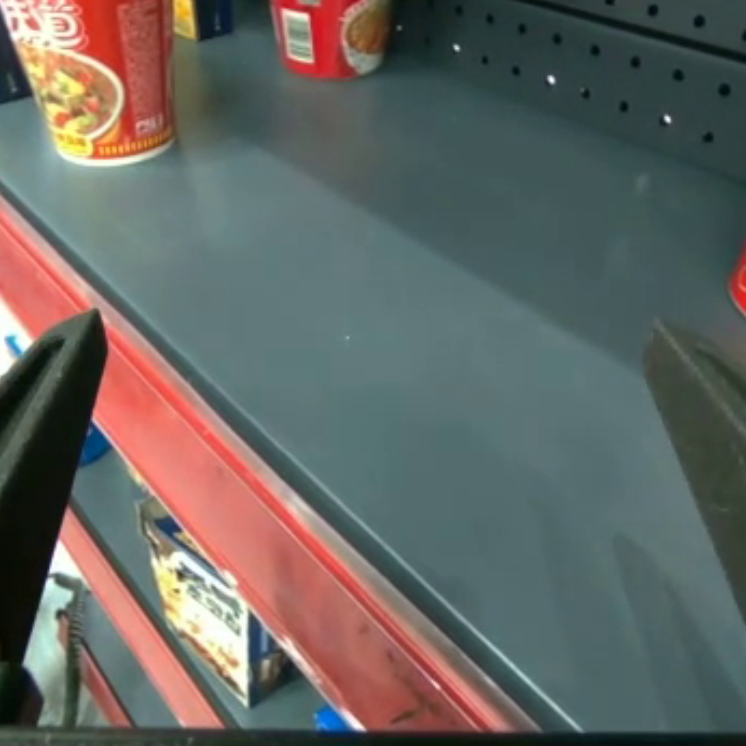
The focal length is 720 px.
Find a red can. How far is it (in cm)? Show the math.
Location: (89, 16)
Endpoints: (26, 68), (170, 66)
Apparent span = √((170 - 26)² + (68 - 66)²) = 144 px
Actual span ≈ 6.9 cm
Depth = focal length · actual span / apparent span = 720 · 6.9 / 144 = 34.5 cm
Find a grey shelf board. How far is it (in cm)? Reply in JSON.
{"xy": [397, 257], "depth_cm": 32.4}
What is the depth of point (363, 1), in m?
0.447
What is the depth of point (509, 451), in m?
0.245
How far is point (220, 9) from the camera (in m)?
0.530
